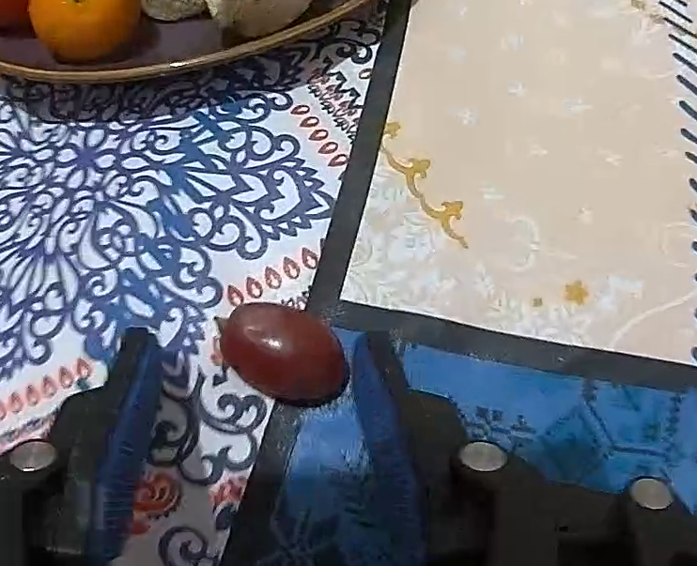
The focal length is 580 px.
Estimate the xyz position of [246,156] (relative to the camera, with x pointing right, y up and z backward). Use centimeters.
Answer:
(-2.7, 3.4, -15.3)

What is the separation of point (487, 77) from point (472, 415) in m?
0.099

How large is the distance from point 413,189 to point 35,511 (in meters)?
0.118

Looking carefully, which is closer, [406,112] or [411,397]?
[411,397]

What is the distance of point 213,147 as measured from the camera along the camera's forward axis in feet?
0.503

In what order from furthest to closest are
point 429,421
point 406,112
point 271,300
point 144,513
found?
point 406,112 > point 271,300 > point 144,513 > point 429,421

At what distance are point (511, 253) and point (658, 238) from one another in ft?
0.147

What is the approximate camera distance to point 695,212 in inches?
5.80

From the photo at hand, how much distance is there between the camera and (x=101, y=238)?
0.469 ft

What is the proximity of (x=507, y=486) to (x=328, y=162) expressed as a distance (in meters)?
0.101

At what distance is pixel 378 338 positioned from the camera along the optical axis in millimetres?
118

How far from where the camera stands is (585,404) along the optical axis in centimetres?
13.0

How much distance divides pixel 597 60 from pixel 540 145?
0.142ft

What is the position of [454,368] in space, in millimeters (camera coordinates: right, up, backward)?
(25, -20, -135)

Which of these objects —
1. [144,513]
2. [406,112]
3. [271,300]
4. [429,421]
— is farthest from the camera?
[406,112]

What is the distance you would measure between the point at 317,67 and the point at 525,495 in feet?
0.445

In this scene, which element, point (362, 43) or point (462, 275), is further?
point (362, 43)

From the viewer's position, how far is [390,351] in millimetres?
114

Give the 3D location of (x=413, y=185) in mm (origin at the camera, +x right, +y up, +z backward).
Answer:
(18, 25, -153)

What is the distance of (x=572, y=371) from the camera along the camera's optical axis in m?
0.133

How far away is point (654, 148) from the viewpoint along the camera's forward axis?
0.155 m

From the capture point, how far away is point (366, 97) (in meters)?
0.162

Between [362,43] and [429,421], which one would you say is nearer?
[429,421]
